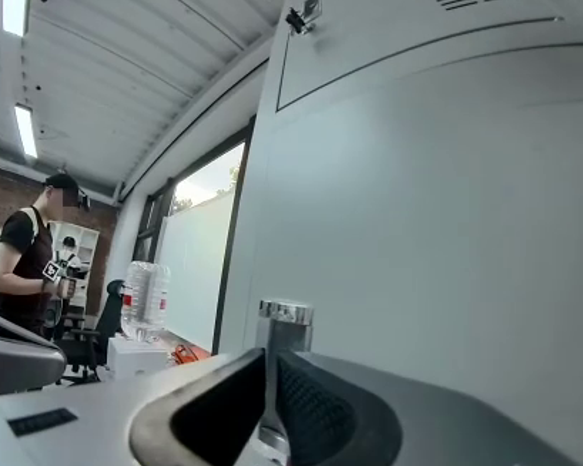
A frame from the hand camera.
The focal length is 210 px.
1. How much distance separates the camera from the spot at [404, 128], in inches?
4.3 inches
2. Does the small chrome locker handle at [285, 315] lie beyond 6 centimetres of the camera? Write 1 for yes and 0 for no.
1
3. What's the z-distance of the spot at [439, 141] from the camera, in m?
0.096 metres
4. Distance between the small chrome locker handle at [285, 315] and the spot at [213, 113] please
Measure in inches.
72.6 inches
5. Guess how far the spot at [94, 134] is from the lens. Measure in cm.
189.4 centimetres
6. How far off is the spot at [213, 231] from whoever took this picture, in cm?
161.0 centimetres
